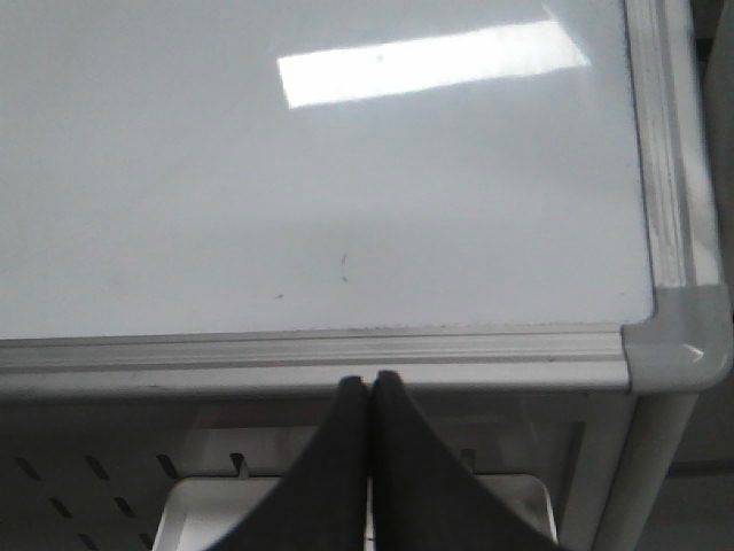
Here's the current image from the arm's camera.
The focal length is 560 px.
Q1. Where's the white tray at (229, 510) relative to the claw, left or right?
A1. left

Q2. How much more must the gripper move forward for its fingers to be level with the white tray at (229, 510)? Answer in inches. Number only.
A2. 5.9

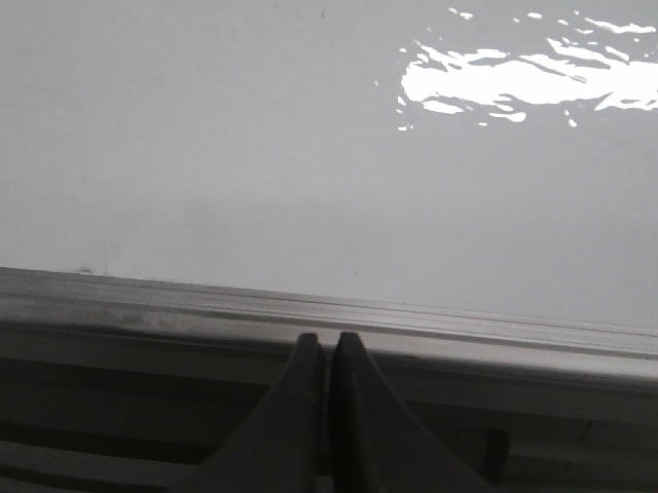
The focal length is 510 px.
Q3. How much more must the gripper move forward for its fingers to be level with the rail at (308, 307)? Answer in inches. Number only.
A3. 2.6

